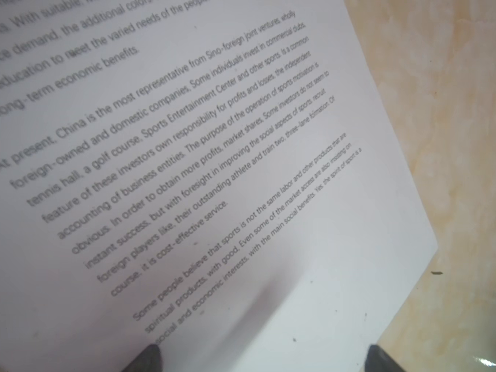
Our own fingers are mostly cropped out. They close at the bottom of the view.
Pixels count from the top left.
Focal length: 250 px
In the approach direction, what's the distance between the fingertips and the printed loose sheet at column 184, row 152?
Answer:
4.1 cm
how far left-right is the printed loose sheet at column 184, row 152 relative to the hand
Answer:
left by 3.1 cm
